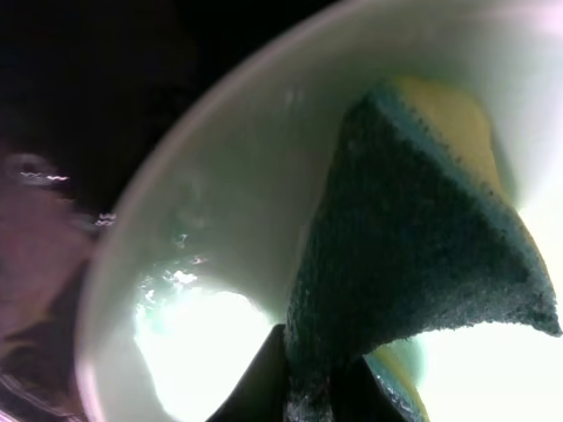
Between the point at [131, 170] and the point at [450, 122], how far is it?
A. 4.2 centimetres
B. 11.0 centimetres
C. 6.8 centimetres
D. 17.6 centimetres
Answer: C. 6.8 centimetres
From where this photo was taken, how far away is the point at [545, 402]?
A. 13.8 centimetres
B. 25.7 centimetres
C. 7.4 centimetres
Answer: A. 13.8 centimetres
Give the depth of the point at [131, 170] relative to the camera.
A. 8.4 centimetres
B. 5.5 centimetres
Answer: A. 8.4 centimetres
The point at [38, 352] closer than the point at [210, 118]?
A. No
B. Yes
Answer: A. No
What's the z-distance of the point at [135, 164] from the camera?
A. 11.7 centimetres
B. 8.3 centimetres
Answer: B. 8.3 centimetres
